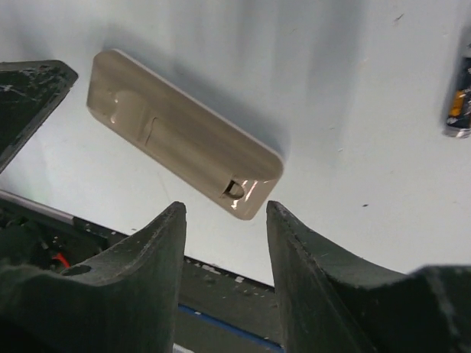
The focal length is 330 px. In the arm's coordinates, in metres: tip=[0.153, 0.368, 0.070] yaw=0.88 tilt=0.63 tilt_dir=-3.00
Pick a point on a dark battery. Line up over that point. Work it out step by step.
Dark battery: at (469, 86)
Spot straight below the gripper: (263, 170)
Offset right in the picture ≈ 0.083 m
Offset up in the picture ≈ 0.053 m
Picture right, in the arm's axes = (cos(yaw), sin(yaw)) = (cos(0.88), sin(0.88)) = (0.637, 0.771)
Picture up, in the arm's axes = (-sin(yaw), cos(yaw)) = (-0.771, 0.637)
Move = offset right * picture right + offset up * picture up = 0.083 * (0.637, 0.771) + 0.053 * (-0.771, 0.637) = (0.012, 0.098) m
Goal = tip + move = (0.153, 0.368) + (0.012, 0.098) = (0.165, 0.466) m
Distance to move = sqrt(0.012^2 + 0.098^2) = 0.099 m
Lined up before the move (within 0.02 m)? 0.099 >= 0.02, so no
